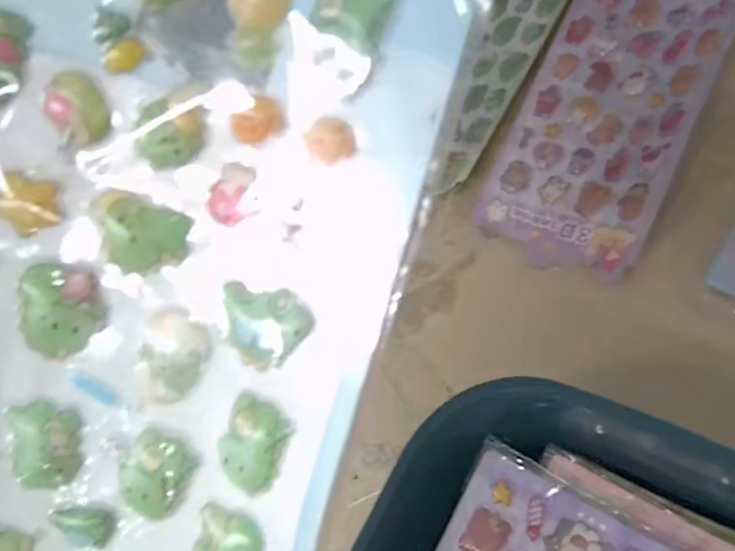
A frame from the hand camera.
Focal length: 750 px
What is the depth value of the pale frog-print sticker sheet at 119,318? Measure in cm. 15.3
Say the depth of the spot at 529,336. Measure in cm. 36.6
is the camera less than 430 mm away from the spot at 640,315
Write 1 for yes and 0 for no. 1
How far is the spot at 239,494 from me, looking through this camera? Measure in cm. 15.7
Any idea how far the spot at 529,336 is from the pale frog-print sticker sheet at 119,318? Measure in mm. 250
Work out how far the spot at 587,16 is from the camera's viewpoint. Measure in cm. 43.0
